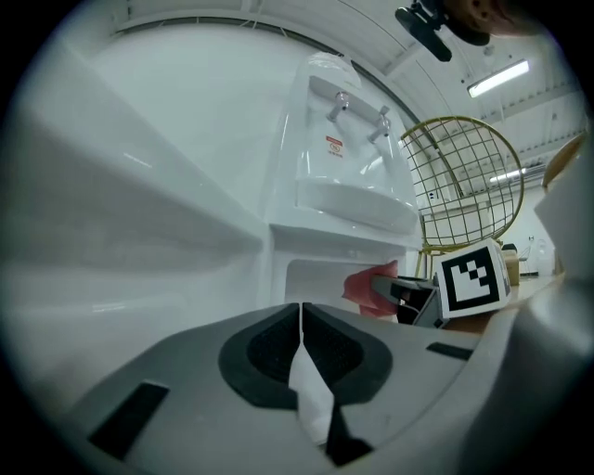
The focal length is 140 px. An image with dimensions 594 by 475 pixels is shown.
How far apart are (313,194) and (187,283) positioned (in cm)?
13.5

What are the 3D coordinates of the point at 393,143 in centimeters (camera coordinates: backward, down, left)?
(-28.8, -24.6, -25.2)

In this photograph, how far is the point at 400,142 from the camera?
0.291 metres

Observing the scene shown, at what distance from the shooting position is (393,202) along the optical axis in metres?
0.152

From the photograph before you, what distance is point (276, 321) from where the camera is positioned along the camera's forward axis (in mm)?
76

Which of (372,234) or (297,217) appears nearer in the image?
(297,217)

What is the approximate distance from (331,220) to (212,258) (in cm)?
12.1

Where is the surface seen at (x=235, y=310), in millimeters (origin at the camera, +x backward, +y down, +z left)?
(-110, 67, 57)

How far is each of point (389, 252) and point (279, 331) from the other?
0.800 ft

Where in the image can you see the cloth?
(358, 286)

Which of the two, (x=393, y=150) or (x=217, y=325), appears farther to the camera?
(x=393, y=150)

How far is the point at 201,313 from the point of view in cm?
8.7

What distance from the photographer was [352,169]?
0.226 meters

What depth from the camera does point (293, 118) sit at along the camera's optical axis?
0.561ft

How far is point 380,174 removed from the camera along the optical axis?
25.6cm

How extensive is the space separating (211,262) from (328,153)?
229 mm

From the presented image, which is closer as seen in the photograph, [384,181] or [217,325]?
[217,325]

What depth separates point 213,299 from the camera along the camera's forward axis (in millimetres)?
99
